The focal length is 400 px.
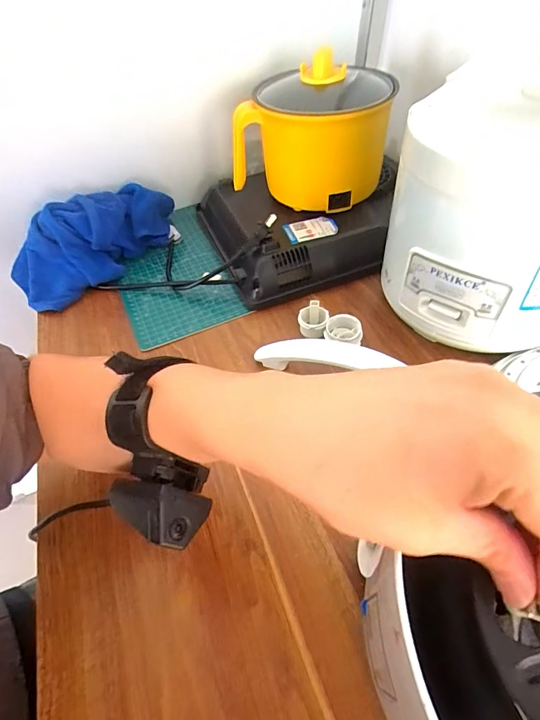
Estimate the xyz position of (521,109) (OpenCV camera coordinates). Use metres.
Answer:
(0.235, -0.234, 0.373)

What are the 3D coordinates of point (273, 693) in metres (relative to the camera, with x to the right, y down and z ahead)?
(0.002, 0.215, 0.257)

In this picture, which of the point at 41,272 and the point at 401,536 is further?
the point at 41,272

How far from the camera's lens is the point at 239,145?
467mm

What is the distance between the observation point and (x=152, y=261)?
58.8cm

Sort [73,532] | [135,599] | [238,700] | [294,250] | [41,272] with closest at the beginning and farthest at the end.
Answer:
1. [238,700]
2. [135,599]
3. [73,532]
4. [294,250]
5. [41,272]

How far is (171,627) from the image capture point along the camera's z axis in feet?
0.936

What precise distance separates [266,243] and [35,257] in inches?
12.77

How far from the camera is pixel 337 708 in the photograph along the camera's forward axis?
24.9cm

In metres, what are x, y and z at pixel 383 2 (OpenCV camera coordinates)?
(0.161, -0.508, 0.566)

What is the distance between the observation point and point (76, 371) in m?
0.279

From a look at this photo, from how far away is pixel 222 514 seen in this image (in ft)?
1.102

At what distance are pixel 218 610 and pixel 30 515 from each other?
109.9 cm

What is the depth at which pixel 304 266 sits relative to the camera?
1.634 feet

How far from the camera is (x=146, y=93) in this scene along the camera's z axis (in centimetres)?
39.9

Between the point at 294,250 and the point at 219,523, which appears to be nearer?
the point at 219,523

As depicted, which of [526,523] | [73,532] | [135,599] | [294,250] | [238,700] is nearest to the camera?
[526,523]

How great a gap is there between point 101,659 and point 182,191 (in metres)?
0.764

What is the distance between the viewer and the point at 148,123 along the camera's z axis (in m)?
0.488

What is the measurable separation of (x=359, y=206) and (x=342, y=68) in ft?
0.509

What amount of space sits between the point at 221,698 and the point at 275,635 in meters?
0.049

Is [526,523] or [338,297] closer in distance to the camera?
[526,523]

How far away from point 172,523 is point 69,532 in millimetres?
178
